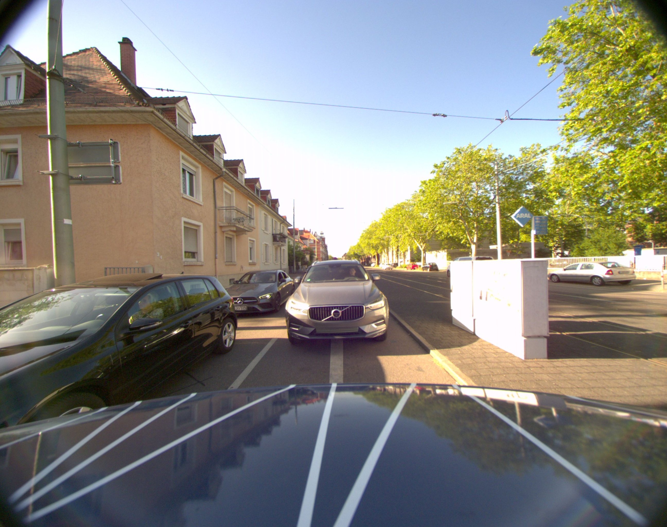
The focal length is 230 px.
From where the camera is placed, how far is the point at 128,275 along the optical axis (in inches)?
364

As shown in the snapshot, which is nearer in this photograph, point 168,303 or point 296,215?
point 168,303

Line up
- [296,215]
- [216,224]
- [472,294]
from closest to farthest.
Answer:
[472,294], [216,224], [296,215]

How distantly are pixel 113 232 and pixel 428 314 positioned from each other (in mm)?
11962

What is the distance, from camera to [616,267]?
13349 millimetres

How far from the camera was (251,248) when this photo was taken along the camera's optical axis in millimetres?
20755

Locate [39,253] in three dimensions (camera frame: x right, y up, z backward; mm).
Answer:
(-11648, 500, -9237)

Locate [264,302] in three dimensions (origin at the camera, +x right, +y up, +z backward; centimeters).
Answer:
(-222, -114, -736)

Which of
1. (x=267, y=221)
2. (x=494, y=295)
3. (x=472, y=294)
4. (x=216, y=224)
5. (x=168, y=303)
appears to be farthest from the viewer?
(x=267, y=221)

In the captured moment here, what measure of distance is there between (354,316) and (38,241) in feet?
43.7

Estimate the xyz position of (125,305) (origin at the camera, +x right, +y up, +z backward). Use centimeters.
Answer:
(-236, -44, -264)

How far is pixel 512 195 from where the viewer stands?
25.5 metres

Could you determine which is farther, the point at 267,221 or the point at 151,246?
the point at 267,221

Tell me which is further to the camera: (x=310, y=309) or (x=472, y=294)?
(x=472, y=294)

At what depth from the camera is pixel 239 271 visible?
17420mm

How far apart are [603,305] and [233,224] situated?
1688cm

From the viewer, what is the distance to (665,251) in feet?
112

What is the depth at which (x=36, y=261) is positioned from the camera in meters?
9.25

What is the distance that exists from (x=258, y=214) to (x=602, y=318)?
72.4 feet

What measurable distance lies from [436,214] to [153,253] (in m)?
29.6

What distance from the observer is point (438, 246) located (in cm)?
6821

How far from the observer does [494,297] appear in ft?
12.2

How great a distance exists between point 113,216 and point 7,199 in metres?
4.25
